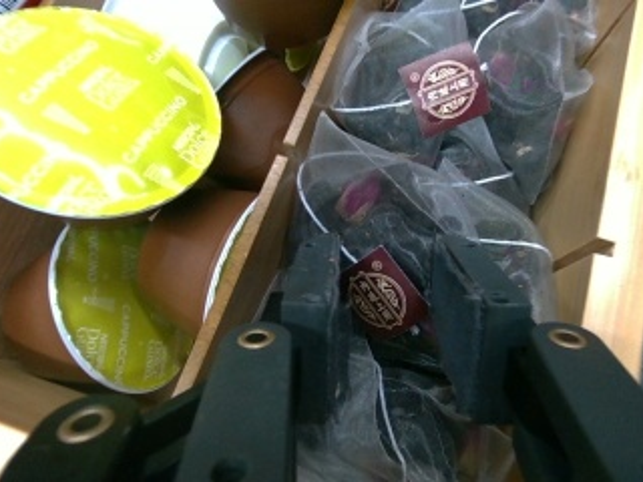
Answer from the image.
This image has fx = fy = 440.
Quick one: depth of the dark red round tag at (384, 296)? Give it in mm. Answer in JSON.
=> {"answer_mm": 97}
Distance from the surface at (338, 49) to the surface at (226, 189)? Give it in mm. Answer in JSON.
=> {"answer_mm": 47}
I want to know how far the surface at (535, 135) is from the camera. Give it in mm. Answer in JSON.
=> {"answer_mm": 119}
